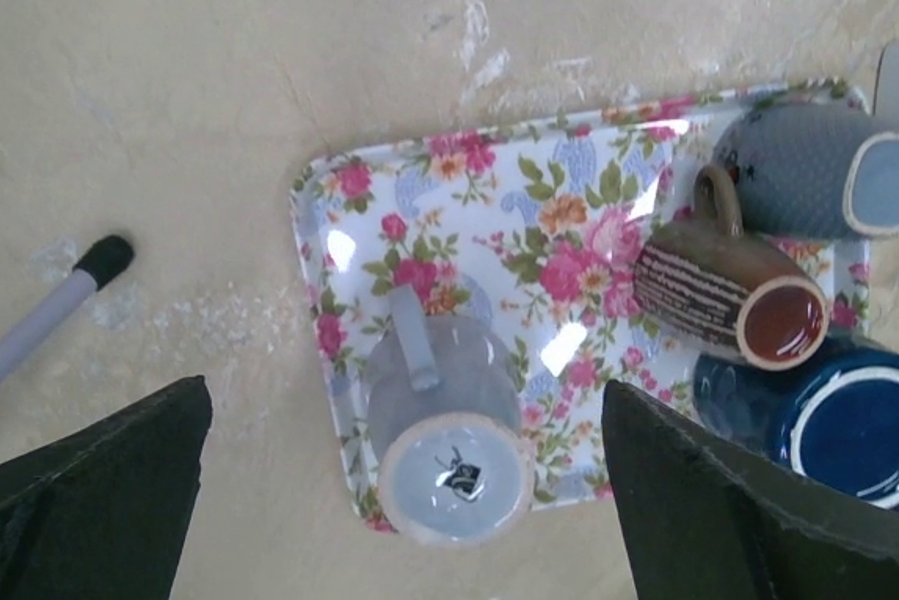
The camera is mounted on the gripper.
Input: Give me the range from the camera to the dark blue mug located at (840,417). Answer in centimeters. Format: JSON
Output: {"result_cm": 29.6}
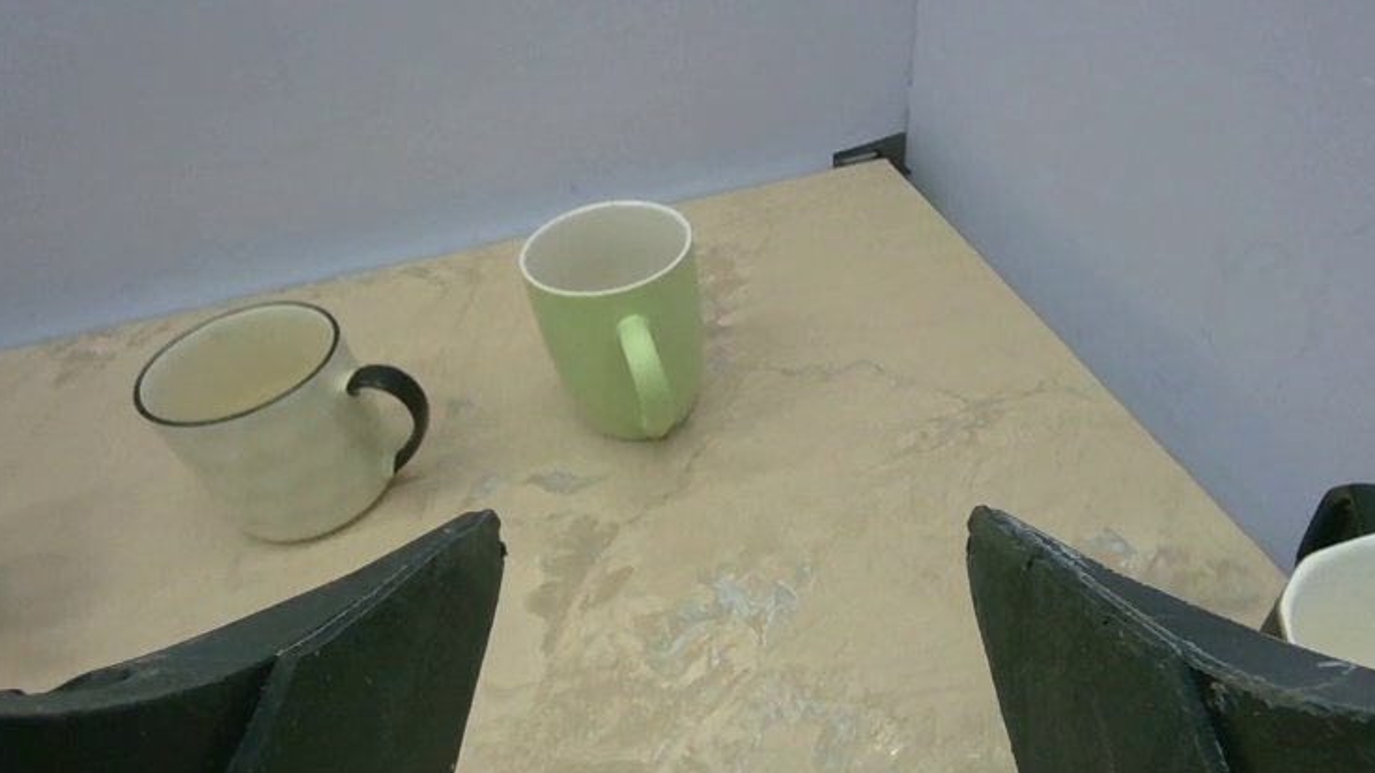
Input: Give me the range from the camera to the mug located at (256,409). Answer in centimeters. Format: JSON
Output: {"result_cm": 33.7}
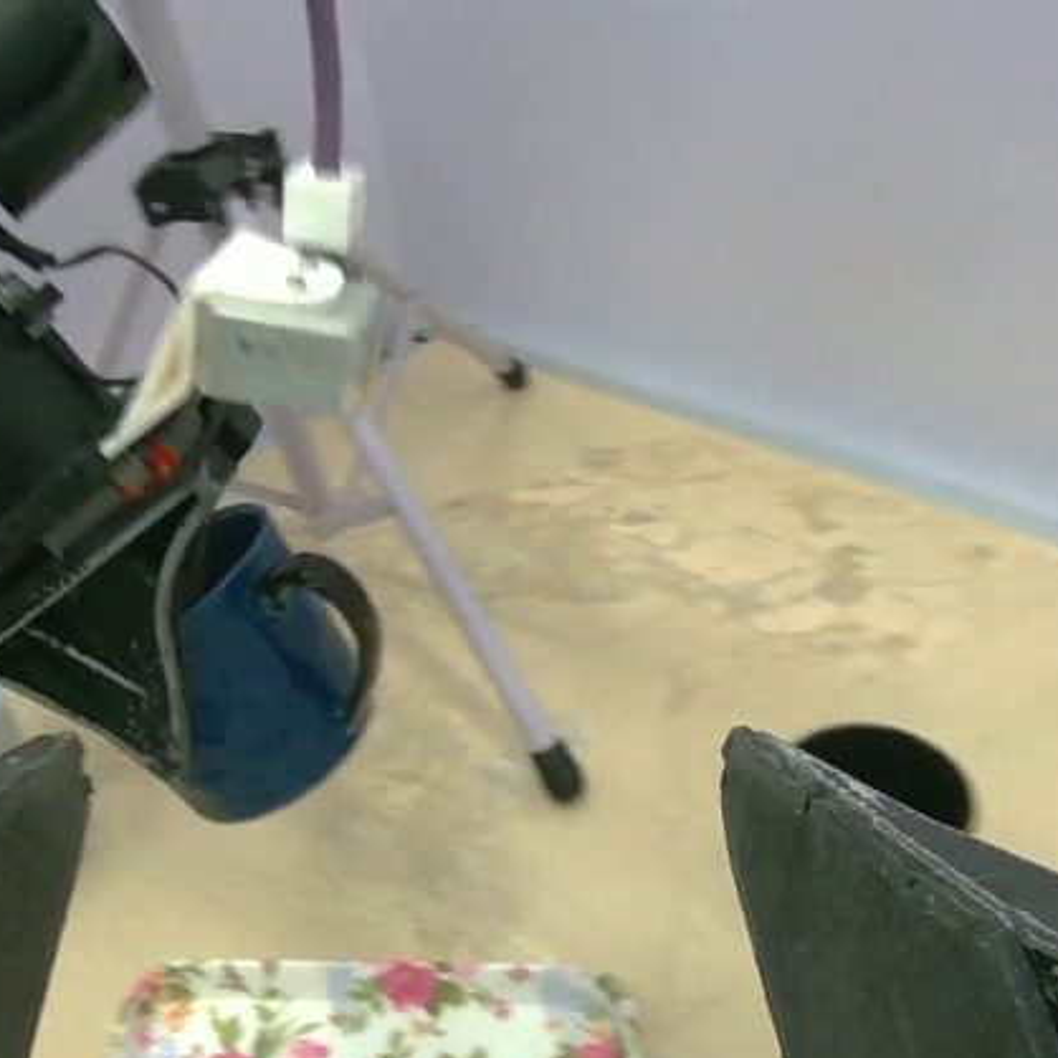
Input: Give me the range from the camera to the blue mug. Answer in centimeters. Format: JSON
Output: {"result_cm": 36.0}
